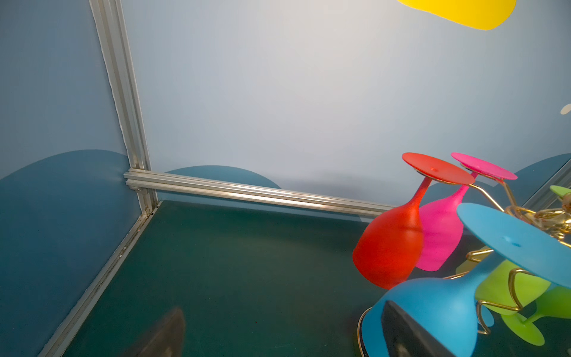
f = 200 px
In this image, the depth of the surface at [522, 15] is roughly 38.6 cm.
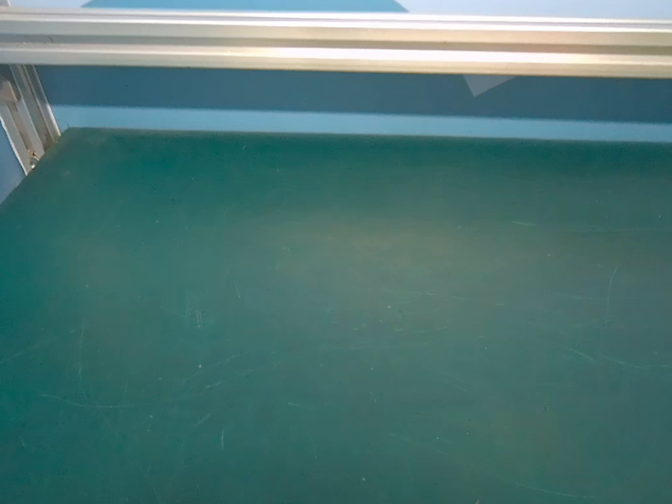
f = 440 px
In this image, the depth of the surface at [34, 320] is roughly 23.1 cm.
